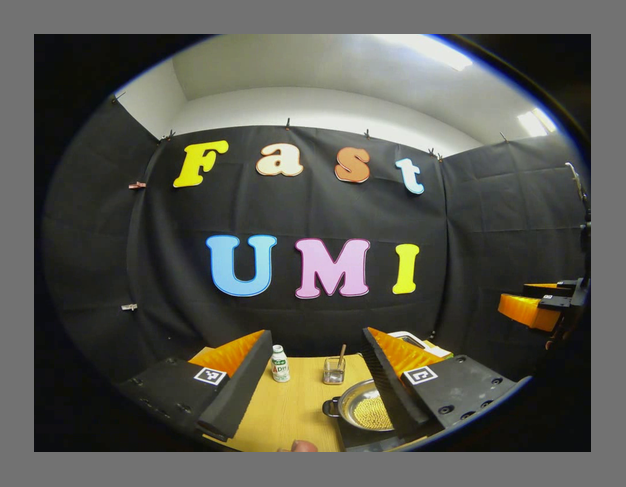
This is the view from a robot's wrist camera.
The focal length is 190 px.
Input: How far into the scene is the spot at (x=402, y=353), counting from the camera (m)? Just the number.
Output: 0.088
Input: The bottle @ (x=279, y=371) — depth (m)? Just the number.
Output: 0.491
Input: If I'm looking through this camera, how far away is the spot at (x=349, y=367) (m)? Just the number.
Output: 0.594
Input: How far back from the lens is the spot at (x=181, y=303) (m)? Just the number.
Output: 0.702
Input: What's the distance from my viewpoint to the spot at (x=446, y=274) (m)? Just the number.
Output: 0.930
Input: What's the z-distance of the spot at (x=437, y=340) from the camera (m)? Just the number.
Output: 0.816
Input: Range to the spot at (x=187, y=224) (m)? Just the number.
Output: 0.762
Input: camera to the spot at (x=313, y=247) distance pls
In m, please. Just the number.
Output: 0.850
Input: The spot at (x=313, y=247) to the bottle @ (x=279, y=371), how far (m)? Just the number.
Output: 0.609
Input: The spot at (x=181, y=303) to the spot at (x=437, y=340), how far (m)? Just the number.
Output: 1.481
